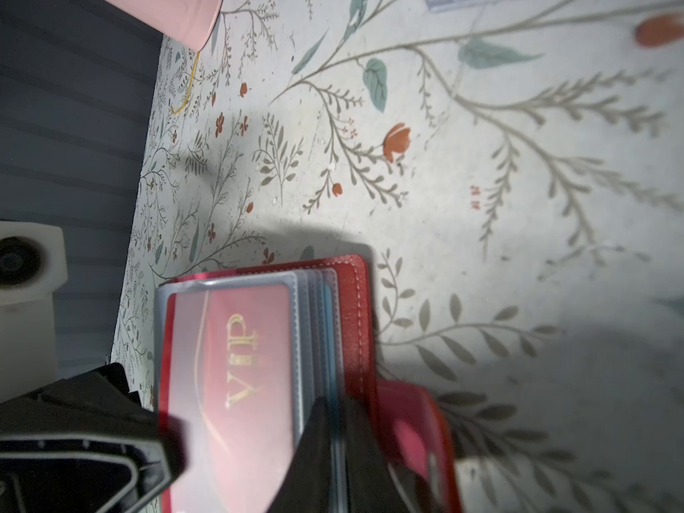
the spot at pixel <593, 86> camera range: 6cm
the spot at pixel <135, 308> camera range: 37cm
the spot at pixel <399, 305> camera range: 9cm
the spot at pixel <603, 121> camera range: 6cm
